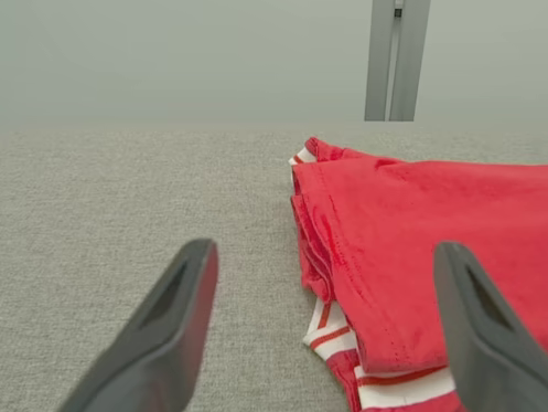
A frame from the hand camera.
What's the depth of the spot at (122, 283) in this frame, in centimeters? That's 29.1 centimeters.
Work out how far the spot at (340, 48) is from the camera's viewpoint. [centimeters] About 78.0 centimeters from the camera.
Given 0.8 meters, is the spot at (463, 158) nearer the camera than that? Yep.
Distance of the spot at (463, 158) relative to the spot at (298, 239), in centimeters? My estimate is 18.2 centimeters.
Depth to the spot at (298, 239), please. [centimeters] The camera is 30.9 centimeters from the spot at (298, 239).
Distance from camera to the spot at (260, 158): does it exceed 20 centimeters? Yep.
